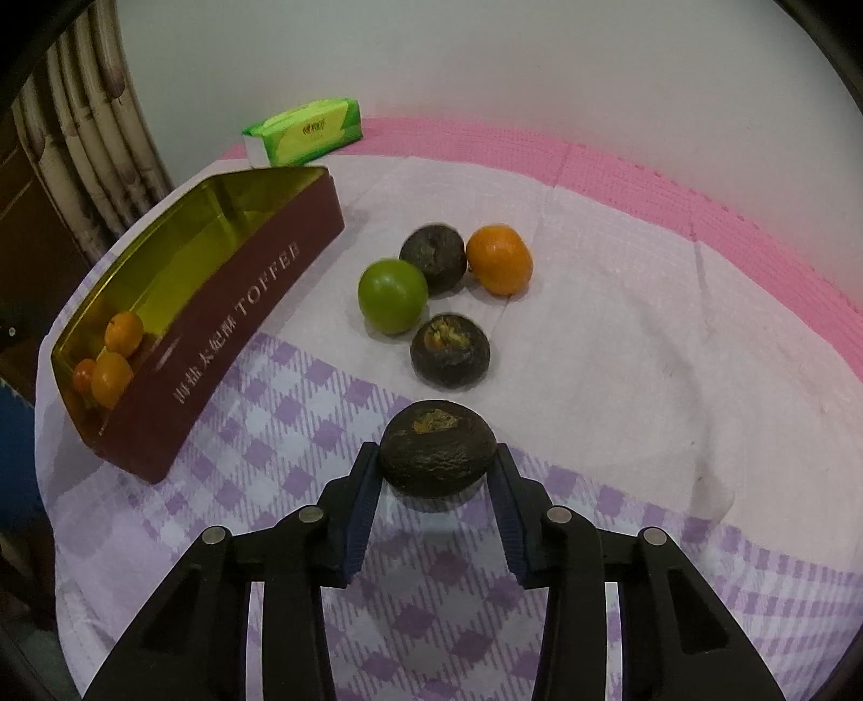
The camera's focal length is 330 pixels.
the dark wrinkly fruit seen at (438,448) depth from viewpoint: 10.3 cm
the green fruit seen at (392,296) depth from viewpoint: 15.3 cm
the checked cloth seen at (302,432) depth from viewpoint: 14.7 cm
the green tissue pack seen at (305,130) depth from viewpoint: 29.6 cm
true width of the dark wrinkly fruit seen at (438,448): 4.0 cm
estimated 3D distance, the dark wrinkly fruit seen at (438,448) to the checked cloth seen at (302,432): 7.8 cm
